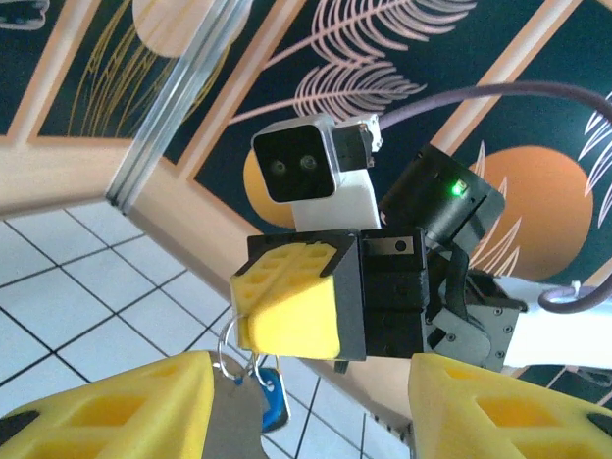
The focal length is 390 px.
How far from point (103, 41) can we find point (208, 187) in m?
0.31

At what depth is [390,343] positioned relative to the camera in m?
0.20

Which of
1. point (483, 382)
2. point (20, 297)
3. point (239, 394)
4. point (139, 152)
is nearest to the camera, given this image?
point (483, 382)

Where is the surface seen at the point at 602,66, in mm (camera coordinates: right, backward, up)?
(444, -576, 244)

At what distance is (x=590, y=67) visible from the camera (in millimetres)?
580

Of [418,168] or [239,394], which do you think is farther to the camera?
[418,168]

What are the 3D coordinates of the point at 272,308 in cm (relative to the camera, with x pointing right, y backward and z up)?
(-1.3, -14.5, -2.9)

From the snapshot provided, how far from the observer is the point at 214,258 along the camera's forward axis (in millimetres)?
774

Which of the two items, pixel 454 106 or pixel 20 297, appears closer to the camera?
pixel 20 297

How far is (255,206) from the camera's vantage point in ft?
2.41

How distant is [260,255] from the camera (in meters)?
0.20

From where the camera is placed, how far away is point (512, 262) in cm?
66.4

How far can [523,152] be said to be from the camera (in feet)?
2.05

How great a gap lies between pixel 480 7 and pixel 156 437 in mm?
712

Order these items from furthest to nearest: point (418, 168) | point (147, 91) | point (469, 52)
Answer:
point (147, 91), point (469, 52), point (418, 168)

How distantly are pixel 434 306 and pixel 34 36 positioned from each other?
48.8cm

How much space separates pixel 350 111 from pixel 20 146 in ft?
1.60

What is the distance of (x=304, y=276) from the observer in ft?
0.53

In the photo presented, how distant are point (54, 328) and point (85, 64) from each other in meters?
0.33

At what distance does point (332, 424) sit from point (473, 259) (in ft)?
1.19

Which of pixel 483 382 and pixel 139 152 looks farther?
pixel 139 152

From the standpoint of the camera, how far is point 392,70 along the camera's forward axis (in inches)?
25.08

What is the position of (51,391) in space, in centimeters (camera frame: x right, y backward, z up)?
(-25.0, -37.6, -15.9)
